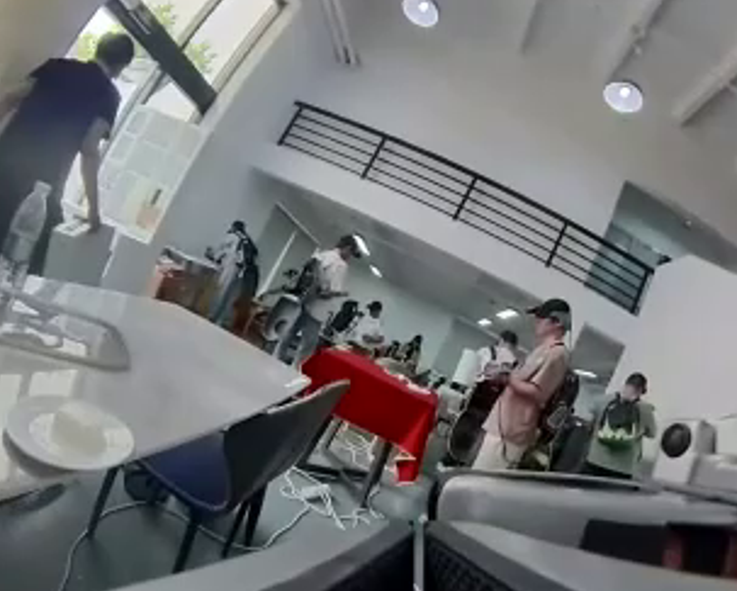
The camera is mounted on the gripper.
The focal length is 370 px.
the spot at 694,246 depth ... 5.18 m
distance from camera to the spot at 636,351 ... 4.07 m
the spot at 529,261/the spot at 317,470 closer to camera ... the spot at 317,470
